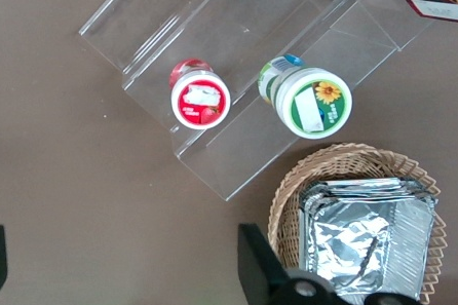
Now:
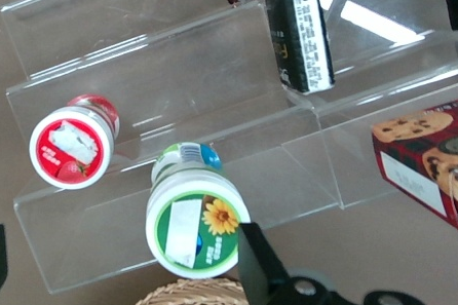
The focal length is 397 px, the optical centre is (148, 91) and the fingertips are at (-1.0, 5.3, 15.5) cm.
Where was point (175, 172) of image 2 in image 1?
[283, 79]
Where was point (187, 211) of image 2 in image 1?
[305, 98]
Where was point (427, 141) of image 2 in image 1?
out of view
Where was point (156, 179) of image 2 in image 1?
[268, 91]
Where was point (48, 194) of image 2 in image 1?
[198, 137]
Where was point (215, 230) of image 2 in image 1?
[327, 101]
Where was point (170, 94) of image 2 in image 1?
[239, 33]
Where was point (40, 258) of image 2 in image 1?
[209, 181]
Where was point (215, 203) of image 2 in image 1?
[320, 85]
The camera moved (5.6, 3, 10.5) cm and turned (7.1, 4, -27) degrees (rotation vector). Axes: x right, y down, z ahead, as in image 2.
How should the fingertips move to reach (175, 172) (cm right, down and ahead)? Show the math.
Same point in image 1: (283, 79)
Lens distortion: small
With the camera's turn undone = (283, 79) rotated by (-7.1, -4, 27) degrees = (235, 182)
Disparity in x = 235 − 175 = 60 px
Pixels from centre = 235 − 148 = 87 px
Depth = (focal length × move right − pixels from centre × move ahead) ÷ disparity = (397 × 5.6 − 87 × 10.5) ÷ 60 = (2223.2 − 913.5) ÷ 60 = 1309.7 ÷ 60 = 21.8 cm
Right of the camera = (x − centre x) × depth ÷ focal length = (175 − 148) × 21.8 ÷ 397 = 1.5 cm
Down from the camera = (y − centre y) × depth ÷ focal length = (172 − 91) × 21.8 ÷ 397 = 4.4 cm
Offset = (right, down, depth) − fingertips = (1.5, 4.4, 21.8) − (-1.0, 5.3, 15.5) = (2.5, -0.9, 6.3) cm
If I closed now, would that point be between the fingertips? no
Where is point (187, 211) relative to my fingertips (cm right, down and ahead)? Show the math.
Same point in image 1: (305, 98)
Lens distortion: small
With the camera's turn undone = (305, 98) rotated by (-7.1, -4, 27) degrees = (246, 209)
Disparity in x = 246 − 187 = 59 px
Pixels from centre = 246 − 148 = 98 px
Depth = (focal length × move right − pixels from centre × move ahead) ÷ disparity = (397 × 5.6 − 98 × 10.5) ÷ 59 = (2223.2 − 1029) ÷ 59 = 1194.2 ÷ 59 = 20.2 cm
Right of the camera = (x − centre x) × depth ÷ focal length = (187 − 148) × 20.2 ÷ 397 = 2.0 cm
Down from the camera = (y − centre y) × depth ÷ focal length = (211 − 91) × 20.2 ÷ 397 = 6.1 cm
Offset = (right, down, depth) − fingertips = (2.0, 6.1, 20.2) − (-1.0, 5.3, 15.5) = (3.0, 0.8, 4.7) cm
If I closed now, would that point be between the fingertips? no
